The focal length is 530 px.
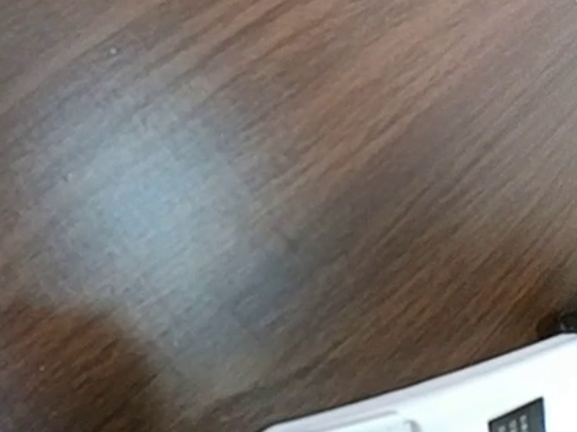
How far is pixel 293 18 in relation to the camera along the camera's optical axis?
0.123 m

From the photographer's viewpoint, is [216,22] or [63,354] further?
[216,22]

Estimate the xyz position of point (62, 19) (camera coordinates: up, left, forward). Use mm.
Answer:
(44, 50, 105)

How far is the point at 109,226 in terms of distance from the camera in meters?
0.102

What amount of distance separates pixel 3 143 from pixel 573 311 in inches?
5.59

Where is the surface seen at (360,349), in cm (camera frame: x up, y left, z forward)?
(-3.0, -1.6, 11.5)

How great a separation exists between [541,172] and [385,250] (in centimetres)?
6.0

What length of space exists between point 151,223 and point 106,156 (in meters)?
0.017

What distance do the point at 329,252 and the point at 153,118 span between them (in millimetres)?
48

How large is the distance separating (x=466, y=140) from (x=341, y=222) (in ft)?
0.145

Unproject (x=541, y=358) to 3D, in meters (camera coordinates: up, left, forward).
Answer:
(-0.033, -0.059, 0.110)

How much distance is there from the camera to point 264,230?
112 millimetres

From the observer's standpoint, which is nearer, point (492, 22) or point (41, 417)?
point (41, 417)

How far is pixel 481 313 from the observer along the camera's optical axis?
128 millimetres

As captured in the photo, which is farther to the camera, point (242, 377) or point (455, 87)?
point (455, 87)

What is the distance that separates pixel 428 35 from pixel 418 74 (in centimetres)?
1.4

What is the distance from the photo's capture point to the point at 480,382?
4.15 inches

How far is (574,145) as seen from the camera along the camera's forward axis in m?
0.150

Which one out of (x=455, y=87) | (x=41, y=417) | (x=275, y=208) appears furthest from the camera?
(x=455, y=87)

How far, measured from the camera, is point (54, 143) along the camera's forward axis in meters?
0.101

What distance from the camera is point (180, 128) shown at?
0.110m

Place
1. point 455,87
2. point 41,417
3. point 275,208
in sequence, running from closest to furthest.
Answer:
point 41,417, point 275,208, point 455,87

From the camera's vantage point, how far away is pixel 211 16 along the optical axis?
4.58 inches
